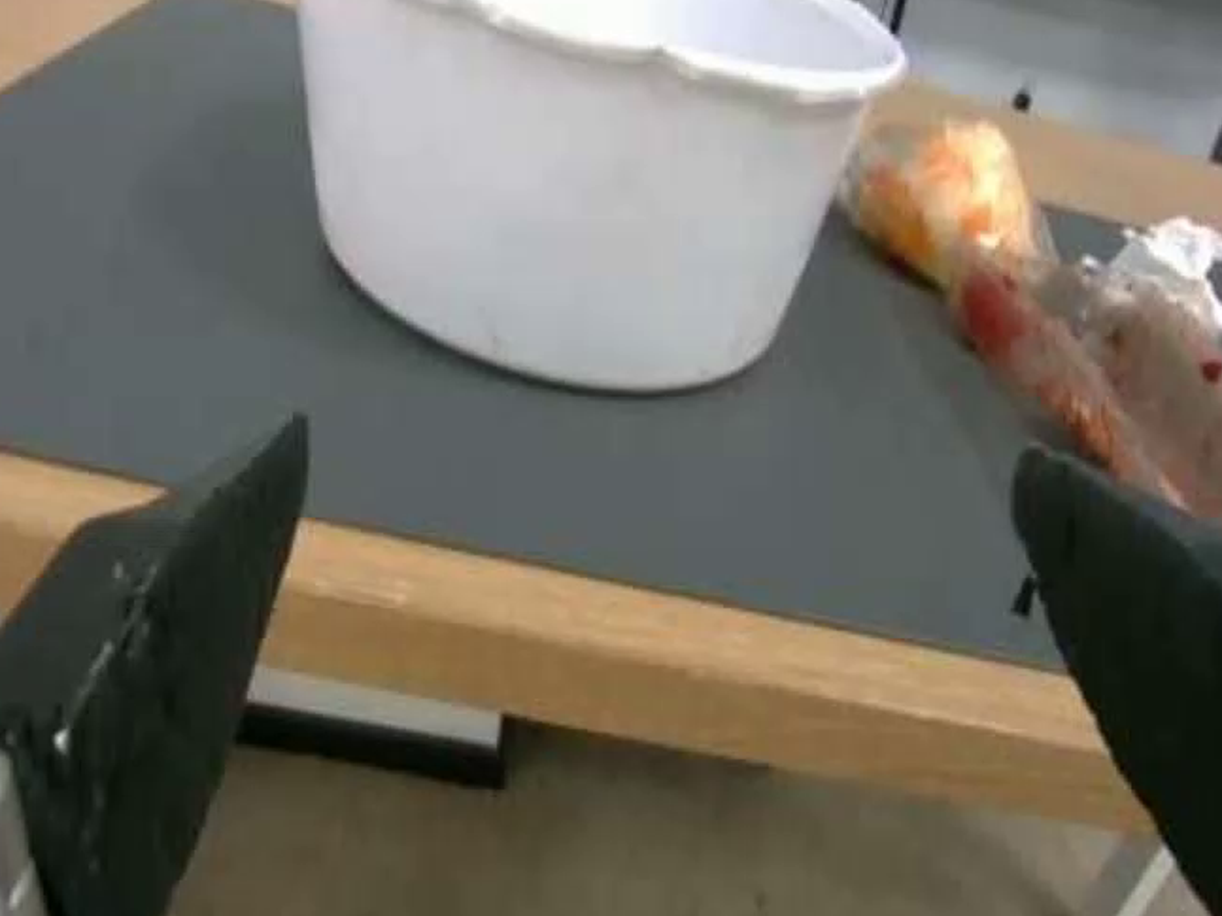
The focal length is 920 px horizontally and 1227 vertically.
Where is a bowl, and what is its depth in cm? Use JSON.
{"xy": [569, 172], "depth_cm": 27.5}
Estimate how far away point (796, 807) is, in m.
1.33
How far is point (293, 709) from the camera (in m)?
1.23
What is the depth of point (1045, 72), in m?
2.89
